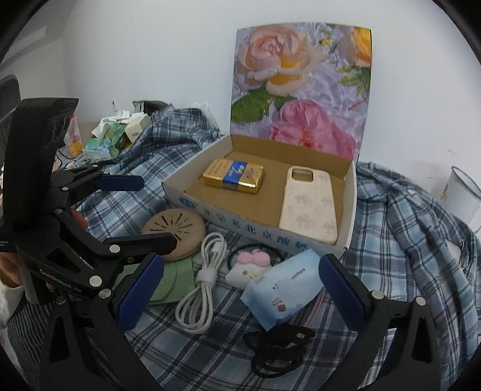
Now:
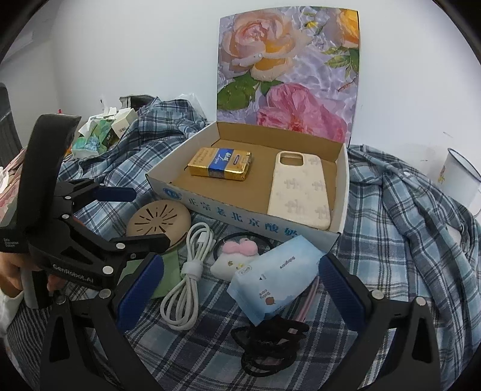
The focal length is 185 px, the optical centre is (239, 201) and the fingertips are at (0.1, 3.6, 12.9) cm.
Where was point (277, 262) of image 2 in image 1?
[289, 273]
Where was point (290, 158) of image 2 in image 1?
[301, 173]
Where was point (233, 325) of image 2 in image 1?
[244, 330]
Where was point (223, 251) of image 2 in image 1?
[237, 261]
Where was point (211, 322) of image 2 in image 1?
[223, 327]
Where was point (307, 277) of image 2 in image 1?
[315, 288]
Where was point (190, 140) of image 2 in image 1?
[205, 151]
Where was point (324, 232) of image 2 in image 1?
[331, 246]
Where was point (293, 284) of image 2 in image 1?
[303, 293]
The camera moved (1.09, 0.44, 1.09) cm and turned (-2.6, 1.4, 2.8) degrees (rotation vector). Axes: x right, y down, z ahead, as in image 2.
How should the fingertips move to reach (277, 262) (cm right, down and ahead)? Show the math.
In image 1: (289, 273)
Lens distortion: too large to triangulate
Depth ≈ 12.7 cm
Right of the camera ≈ 2.8 cm
Down from the camera ≈ 4.5 cm
Offset = (right, down, depth) − fingertips = (2.8, 4.5, 12.7) − (0.1, 3.6, 12.9) = (2.7, 0.9, -0.2) cm
Would closing now pinch that exact spot? maybe
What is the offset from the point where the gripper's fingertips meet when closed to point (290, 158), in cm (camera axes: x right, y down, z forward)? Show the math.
In image 1: (301, 173)
Lens distortion: small
Corrected for the turn = (301, 173) rotated by (2.6, -1.4, -2.8) degrees = (295, 162)
Disparity in x = 295 − 290 = 5 px, too small to triangulate
Depth ≈ 26.9 cm
Right of the camera ≈ 7.8 cm
Down from the camera ≈ -6.6 cm
Offset = (right, down, depth) − fingertips = (7.8, -6.6, 26.9) − (0.1, 3.6, 12.9) = (7.7, -10.2, 14.0) cm
Would closing now pinch that exact spot? no
